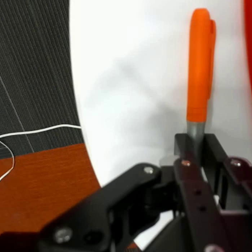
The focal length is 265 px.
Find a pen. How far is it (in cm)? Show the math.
Position in the image: (199, 67)
Edge pixels: (198, 155), (203, 8)
Span in pixels = √((203 - 198)² + (155 - 8)²) = 147 px
Actual span ≈ 8.6 cm
Depth = focal length · actual span / span in pixels = 265 · 8.6 / 147 = 15.5 cm
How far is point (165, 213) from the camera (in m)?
0.221
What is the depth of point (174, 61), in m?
0.172
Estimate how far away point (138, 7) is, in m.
0.158
